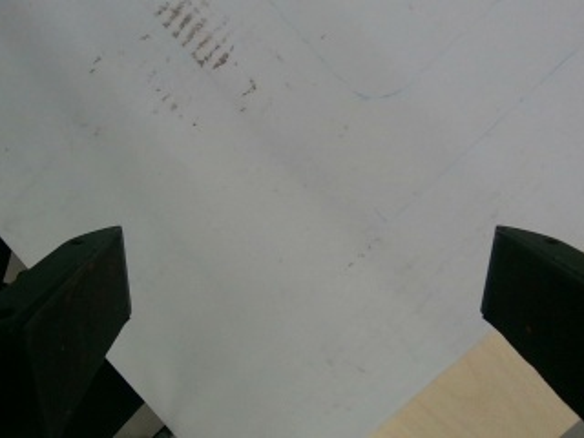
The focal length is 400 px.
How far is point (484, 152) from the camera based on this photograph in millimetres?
330

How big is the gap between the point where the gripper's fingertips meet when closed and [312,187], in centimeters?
21.7

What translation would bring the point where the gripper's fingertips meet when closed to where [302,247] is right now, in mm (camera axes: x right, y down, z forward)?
(5, 15, 215)

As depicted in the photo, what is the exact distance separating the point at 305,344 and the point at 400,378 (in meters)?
0.08

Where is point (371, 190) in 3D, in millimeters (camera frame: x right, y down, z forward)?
(64, -23, 328)

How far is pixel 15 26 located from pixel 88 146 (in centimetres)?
11.9

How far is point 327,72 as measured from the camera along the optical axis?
32.5 cm

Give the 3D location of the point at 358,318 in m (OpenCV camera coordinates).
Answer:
(0.054, 0.082, 0.329)

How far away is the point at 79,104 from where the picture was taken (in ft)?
1.05

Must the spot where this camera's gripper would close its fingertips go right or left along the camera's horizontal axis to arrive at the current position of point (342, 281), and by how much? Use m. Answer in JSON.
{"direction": "right", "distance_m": 0.038}

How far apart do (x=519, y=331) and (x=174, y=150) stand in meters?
0.29

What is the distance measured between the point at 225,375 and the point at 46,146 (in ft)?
0.80

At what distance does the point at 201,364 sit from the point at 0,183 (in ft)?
0.75

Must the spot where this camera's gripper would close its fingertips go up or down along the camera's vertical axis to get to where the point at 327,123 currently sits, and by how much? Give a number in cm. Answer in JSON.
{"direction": "up", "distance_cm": 8.7}

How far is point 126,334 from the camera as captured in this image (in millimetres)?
324

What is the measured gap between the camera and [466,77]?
0.33 meters

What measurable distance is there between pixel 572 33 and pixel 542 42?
2.4cm

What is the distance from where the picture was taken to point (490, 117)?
12.98 inches

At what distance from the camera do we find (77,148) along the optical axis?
321mm

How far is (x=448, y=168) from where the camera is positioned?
330 millimetres

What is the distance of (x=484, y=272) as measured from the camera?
1.089ft

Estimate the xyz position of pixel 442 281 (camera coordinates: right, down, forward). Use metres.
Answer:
(0.123, 0.052, 0.331)
